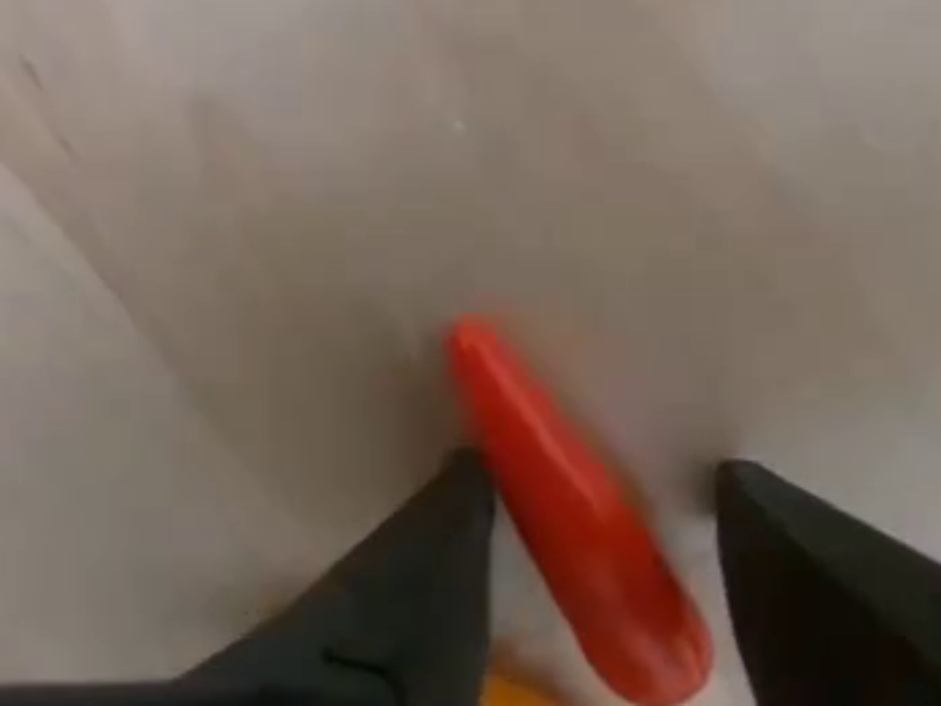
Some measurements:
- The red pepper at pixel [621, 599] length?
- ~5.4 cm.
